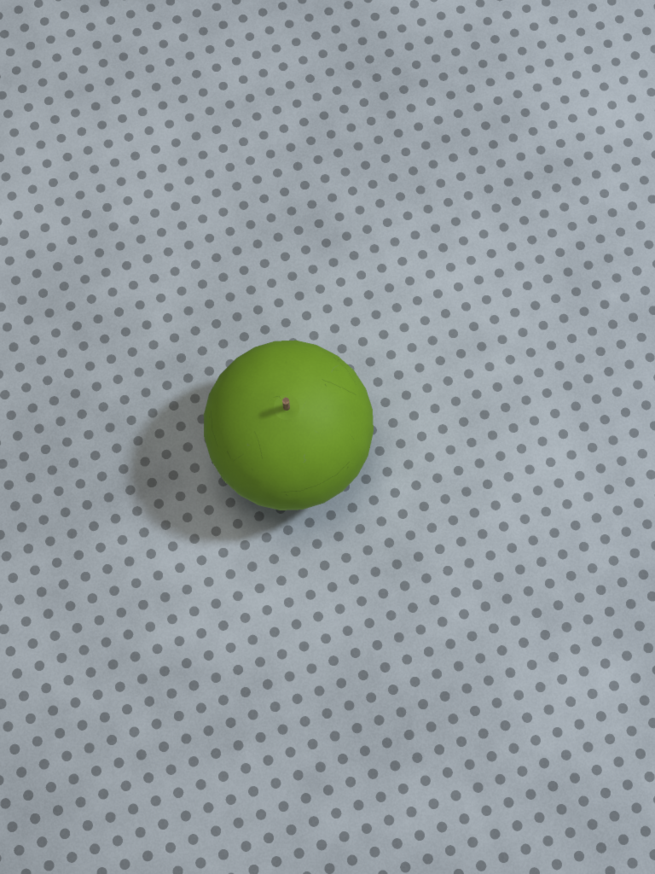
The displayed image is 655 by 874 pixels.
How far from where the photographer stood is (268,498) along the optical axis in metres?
0.493

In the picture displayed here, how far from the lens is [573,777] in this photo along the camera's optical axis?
0.511m

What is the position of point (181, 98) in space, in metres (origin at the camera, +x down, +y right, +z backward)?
(-0.148, -0.064, -0.570)

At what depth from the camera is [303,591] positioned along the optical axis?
526 millimetres

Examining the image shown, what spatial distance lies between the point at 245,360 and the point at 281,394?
2.4 centimetres

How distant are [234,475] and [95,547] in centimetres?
7.6

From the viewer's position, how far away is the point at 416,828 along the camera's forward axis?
0.507 meters

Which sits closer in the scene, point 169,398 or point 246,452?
point 246,452

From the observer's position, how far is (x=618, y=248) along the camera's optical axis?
0.556m

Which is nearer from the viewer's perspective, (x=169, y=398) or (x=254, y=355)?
(x=254, y=355)

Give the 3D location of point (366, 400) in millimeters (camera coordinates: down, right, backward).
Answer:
(-14, 15, -498)

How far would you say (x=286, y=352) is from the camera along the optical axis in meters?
0.491

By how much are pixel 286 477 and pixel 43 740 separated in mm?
145

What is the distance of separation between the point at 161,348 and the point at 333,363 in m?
0.090

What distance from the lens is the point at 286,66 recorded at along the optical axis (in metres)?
0.573

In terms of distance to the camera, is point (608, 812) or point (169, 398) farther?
point (169, 398)

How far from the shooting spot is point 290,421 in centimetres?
47.8

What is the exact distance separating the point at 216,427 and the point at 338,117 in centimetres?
16.4

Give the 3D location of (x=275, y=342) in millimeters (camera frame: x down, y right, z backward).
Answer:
(-36, -20, -501)

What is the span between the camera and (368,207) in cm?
56.0

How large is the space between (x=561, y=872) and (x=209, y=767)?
0.467 ft
